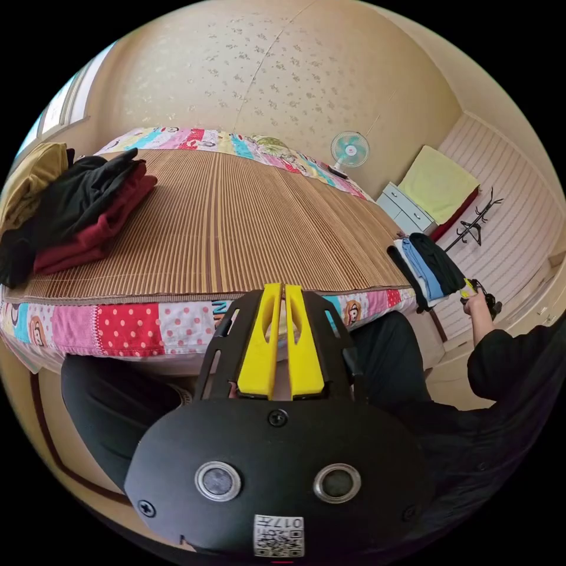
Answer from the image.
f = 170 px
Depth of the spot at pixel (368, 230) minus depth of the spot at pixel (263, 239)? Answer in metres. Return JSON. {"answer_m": 0.404}
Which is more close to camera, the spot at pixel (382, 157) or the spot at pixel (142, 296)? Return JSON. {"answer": "spot at pixel (142, 296)"}
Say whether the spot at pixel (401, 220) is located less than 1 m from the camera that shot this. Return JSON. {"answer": false}
